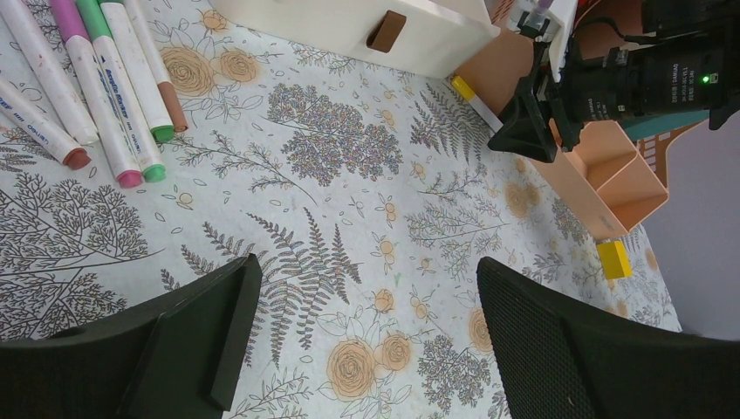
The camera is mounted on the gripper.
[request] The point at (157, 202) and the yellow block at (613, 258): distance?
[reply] ~54.8 centimetres
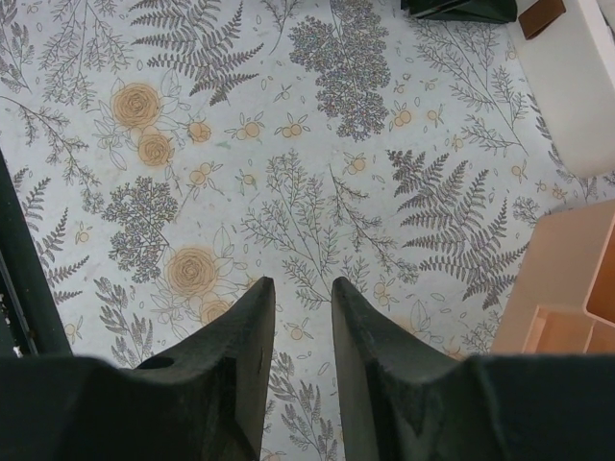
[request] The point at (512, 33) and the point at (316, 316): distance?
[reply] ~30.9 centimetres
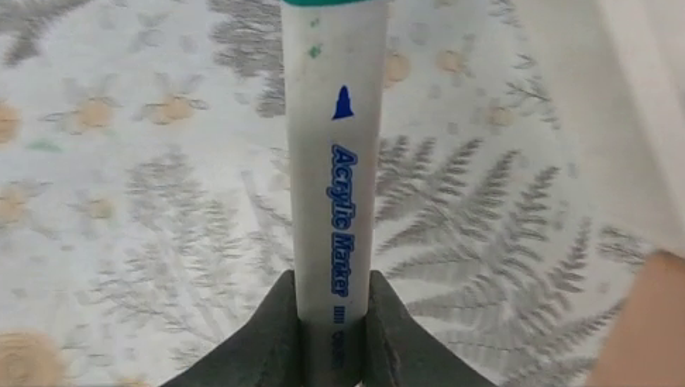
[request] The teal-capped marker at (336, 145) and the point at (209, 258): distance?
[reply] ~20.6 centimetres
